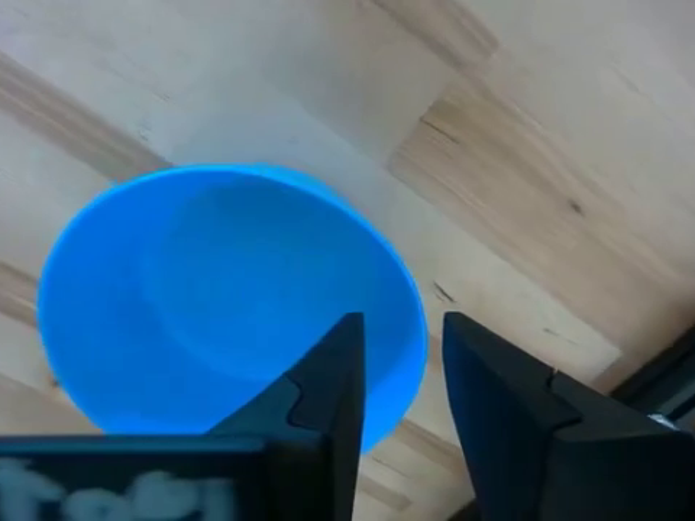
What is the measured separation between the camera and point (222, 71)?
0.156m

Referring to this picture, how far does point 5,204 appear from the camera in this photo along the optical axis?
0.180m

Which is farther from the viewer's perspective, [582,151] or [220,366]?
[220,366]

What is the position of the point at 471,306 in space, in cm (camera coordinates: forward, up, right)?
(19.3, -1.9, 5.1)

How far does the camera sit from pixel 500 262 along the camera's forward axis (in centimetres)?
18.4

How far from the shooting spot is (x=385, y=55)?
152 mm

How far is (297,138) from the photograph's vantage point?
6.49 inches

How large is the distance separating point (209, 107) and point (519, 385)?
0.135 meters

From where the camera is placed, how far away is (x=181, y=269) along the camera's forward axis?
0.187 m

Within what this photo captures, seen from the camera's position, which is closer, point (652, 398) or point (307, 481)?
point (307, 481)

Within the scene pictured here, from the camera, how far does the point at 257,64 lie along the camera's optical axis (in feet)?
0.507

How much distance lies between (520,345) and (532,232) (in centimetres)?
5.3

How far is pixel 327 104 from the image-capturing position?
6.28 inches

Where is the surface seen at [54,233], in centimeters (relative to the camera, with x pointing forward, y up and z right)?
(18.5, 1.0, -11.2)

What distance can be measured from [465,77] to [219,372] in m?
0.151

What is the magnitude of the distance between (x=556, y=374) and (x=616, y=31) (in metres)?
0.127

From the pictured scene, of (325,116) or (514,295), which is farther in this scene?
(514,295)

